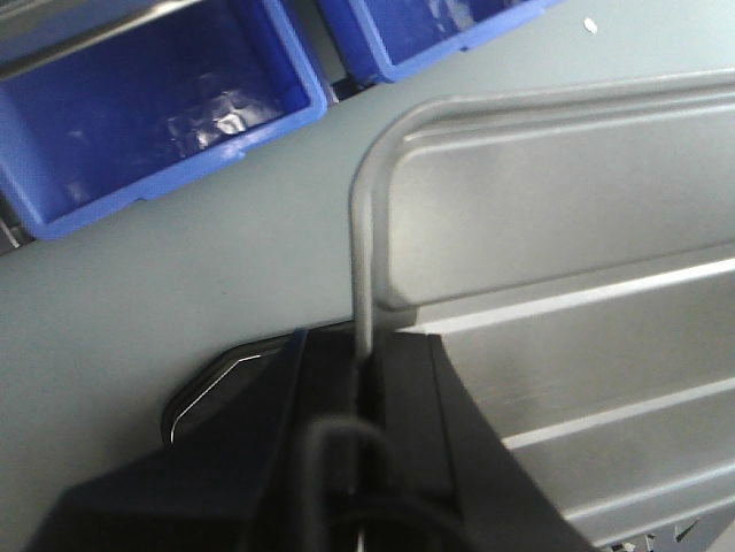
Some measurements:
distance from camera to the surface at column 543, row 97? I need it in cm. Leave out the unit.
14
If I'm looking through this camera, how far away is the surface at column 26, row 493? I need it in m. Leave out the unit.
0.94
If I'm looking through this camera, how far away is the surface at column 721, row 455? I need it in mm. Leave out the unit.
213
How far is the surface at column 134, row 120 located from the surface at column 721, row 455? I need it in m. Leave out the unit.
0.84
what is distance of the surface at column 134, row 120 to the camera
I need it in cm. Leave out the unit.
86
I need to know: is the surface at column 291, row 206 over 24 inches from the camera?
yep
